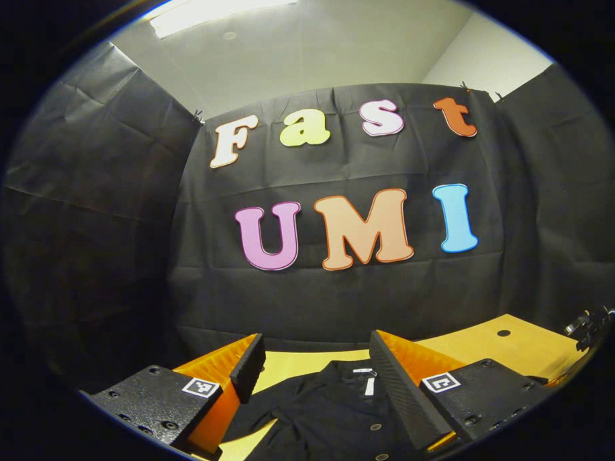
Input: Give the depth of pixel (150,131) relative to the camera. [cm] Answer in JSON.
Output: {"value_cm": 65.0}
Input: What distance is pixel (411,110) from the camera at in cm? Answer in JSON.
Output: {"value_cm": 71.5}
Input: Say the depth of pixel (420,94). [cm] Answer in JSON.
Output: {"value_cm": 70.5}
Input: Depth to pixel (268,283), please. [cm] Answer in JSON.
Output: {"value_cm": 81.7}
